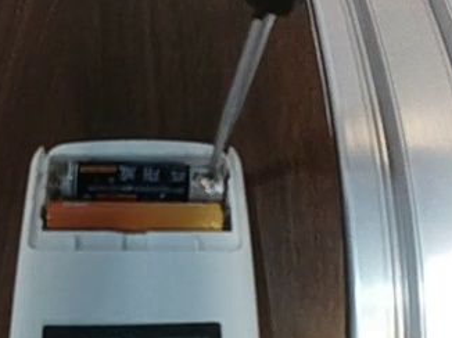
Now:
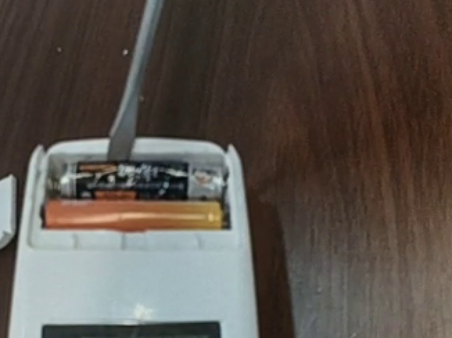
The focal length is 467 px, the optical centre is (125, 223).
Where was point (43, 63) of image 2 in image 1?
out of view
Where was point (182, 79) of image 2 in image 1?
out of view
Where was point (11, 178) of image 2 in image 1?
out of view
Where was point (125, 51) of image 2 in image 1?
out of view
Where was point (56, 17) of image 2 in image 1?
out of view
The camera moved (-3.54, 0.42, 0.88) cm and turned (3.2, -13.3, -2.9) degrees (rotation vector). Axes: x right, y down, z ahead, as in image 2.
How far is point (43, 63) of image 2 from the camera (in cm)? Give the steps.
In image 1: out of view, so can't triangulate
Estimated depth ≈ 22.0 cm
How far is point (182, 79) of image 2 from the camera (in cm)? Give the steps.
In image 1: out of view, so can't triangulate
Estimated depth ≈ 17.2 cm
